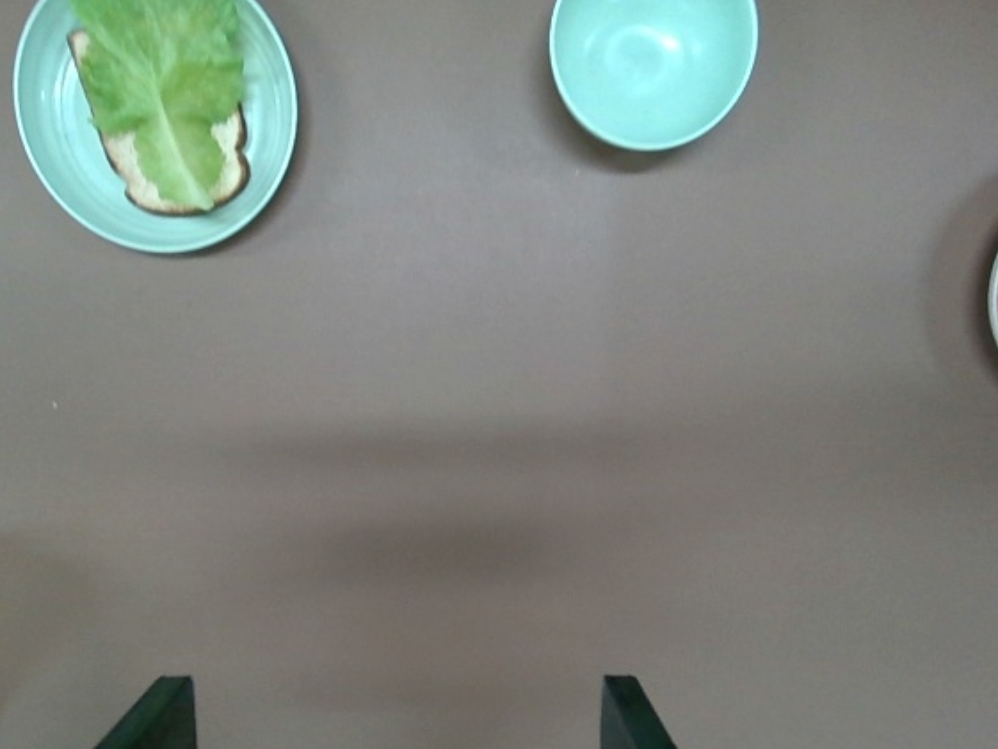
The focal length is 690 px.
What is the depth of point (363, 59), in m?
0.50
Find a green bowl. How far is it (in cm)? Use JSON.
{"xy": [648, 68], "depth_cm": 48.4}
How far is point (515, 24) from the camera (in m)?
0.49
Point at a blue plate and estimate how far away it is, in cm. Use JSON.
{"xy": [52, 111], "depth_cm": 49.7}
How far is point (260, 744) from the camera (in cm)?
60.1
